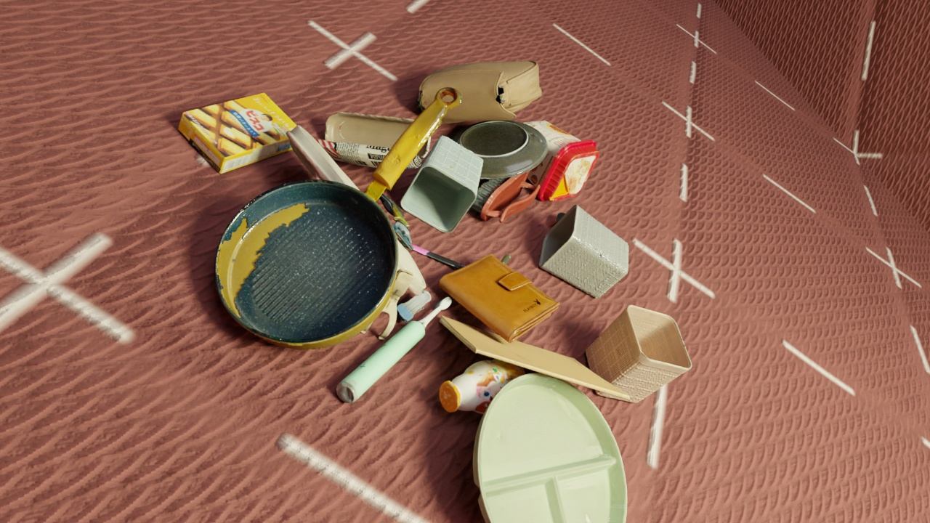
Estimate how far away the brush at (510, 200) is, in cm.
107.2
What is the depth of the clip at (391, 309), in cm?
78.8
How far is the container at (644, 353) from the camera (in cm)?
92.7
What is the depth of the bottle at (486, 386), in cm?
79.1
